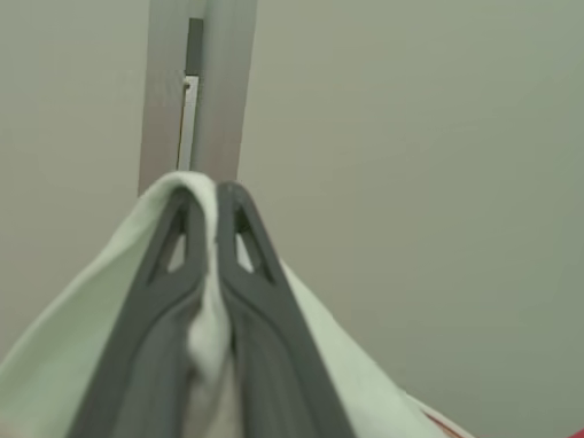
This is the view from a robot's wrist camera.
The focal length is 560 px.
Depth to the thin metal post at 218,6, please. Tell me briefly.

The camera sees the thin metal post at 218,6 at a depth of 417 millimetres.

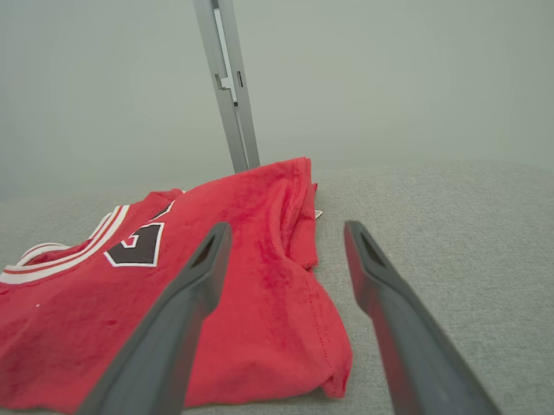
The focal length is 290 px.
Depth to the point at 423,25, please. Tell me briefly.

The camera sees the point at 423,25 at a depth of 569 millimetres.

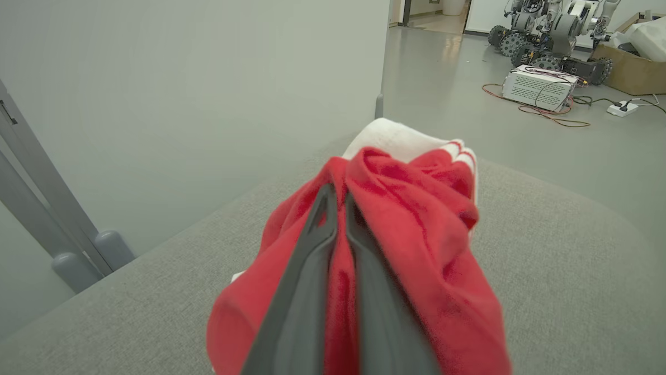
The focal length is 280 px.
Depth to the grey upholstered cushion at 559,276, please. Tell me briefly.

The camera sees the grey upholstered cushion at 559,276 at a depth of 290 millimetres.

